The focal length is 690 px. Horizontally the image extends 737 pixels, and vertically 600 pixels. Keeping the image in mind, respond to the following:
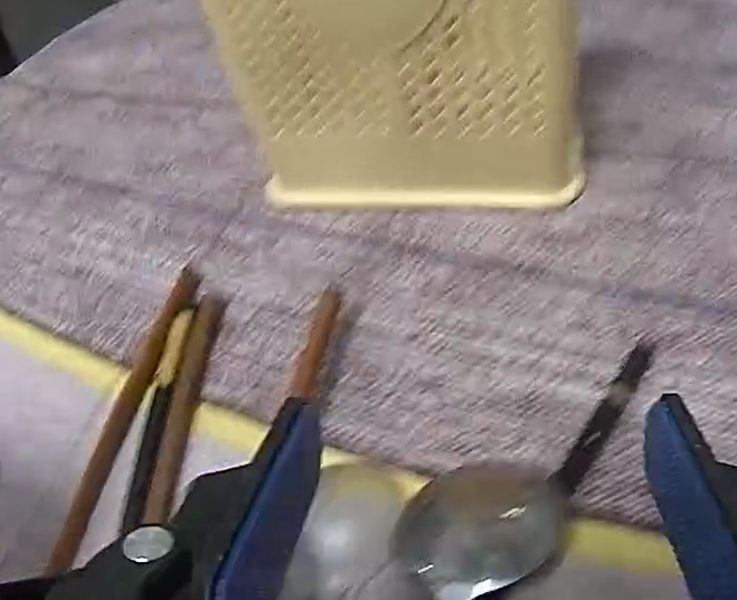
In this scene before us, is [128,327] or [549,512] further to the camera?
[128,327]

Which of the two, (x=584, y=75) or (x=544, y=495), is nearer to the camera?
(x=544, y=495)

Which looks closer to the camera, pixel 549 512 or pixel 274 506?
pixel 274 506

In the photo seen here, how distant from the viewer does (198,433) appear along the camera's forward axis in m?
0.228

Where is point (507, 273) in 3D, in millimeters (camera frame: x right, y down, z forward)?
(50, -9, 247)

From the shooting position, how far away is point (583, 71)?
1.068 ft

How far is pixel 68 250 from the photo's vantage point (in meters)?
0.312

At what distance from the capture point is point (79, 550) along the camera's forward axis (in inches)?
8.07

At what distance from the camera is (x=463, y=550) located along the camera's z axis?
170mm

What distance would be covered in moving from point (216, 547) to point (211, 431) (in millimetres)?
148

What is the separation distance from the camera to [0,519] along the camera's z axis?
21.8 centimetres

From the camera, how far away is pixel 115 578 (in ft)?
0.249

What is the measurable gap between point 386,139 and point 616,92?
129 mm

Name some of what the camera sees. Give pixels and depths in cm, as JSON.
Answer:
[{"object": "holder", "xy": [414, 3], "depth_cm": 20.9}]

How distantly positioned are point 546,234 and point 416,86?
75 millimetres

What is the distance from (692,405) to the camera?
0.637ft

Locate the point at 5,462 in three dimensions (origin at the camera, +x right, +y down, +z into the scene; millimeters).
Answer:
(-142, 64, 235)

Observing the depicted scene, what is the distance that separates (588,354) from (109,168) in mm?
268
